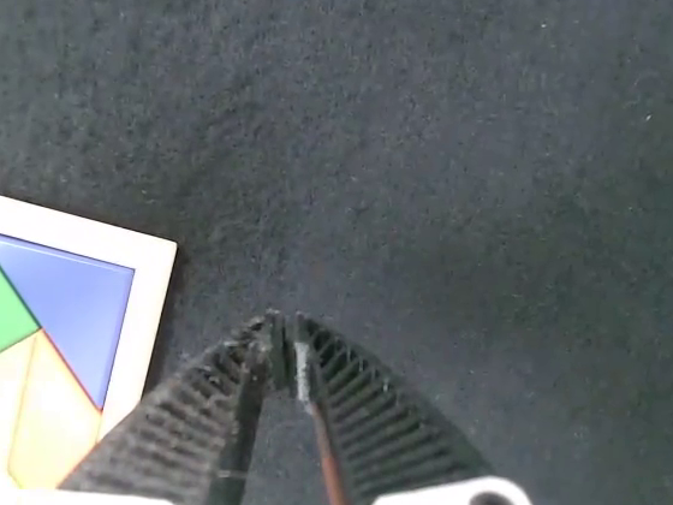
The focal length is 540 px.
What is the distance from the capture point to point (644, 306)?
0.664ft

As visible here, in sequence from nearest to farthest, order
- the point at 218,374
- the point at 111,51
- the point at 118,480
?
the point at 118,480
the point at 218,374
the point at 111,51

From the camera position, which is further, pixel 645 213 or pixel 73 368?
pixel 645 213

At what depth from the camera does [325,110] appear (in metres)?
0.181

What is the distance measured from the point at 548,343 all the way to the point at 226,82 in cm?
14.4

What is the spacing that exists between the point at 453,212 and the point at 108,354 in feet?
0.409

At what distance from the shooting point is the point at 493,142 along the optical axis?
0.189 metres

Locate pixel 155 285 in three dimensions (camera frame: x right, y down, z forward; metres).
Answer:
(-0.059, 0.011, 0.177)

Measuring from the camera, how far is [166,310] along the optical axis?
182mm

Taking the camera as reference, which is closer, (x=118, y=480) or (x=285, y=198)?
(x=118, y=480)

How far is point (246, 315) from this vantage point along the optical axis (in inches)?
7.29

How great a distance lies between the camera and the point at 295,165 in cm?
18.1

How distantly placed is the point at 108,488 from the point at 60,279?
0.361ft

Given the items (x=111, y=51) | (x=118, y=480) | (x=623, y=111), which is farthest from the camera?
(x=623, y=111)

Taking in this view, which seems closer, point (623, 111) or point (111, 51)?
point (111, 51)

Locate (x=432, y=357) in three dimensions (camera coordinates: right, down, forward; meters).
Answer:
(0.034, 0.037, 0.195)

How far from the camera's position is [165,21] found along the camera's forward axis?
0.172 m

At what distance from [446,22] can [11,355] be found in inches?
7.00

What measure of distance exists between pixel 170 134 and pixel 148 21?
0.035m

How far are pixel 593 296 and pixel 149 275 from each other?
154 mm

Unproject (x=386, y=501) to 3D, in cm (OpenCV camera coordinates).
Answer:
(0.7, 3.5, 7.8)

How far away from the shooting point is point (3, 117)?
0.169 meters

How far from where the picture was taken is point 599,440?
206 millimetres
